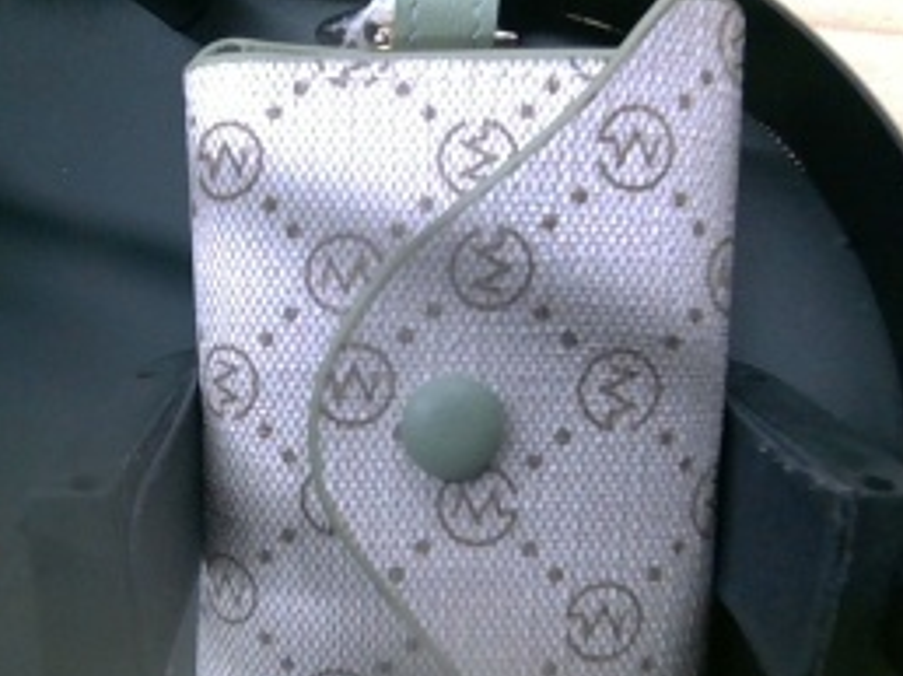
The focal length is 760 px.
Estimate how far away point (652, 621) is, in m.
0.077
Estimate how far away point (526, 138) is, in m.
0.070
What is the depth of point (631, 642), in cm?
7.7
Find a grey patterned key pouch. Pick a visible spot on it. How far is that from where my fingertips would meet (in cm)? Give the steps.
Where the fingertips would meet: at (433, 401), depth ~ 11.2 cm
Grey patterned key pouch: at (467, 411), depth ~ 7.3 cm
Forward = object depth - fingertip depth = 7.3 - 11.2 = -3.9 cm
Right of the fingertips ~ 0.0 cm
Down from the fingertips ~ -0.1 cm
Straight-line distance = sqrt(forward**2 + right**2 + down**2) = sqrt((-3.9)**2 + 0.0**2 + (-0.1)**2) = 3.9 cm
